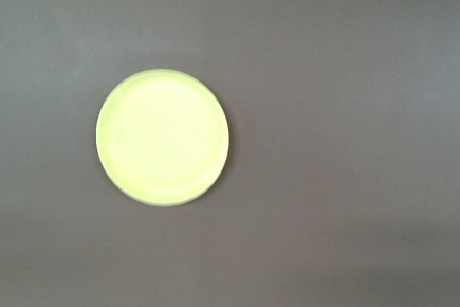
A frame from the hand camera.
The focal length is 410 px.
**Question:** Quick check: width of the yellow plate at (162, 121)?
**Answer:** 18.9 centimetres

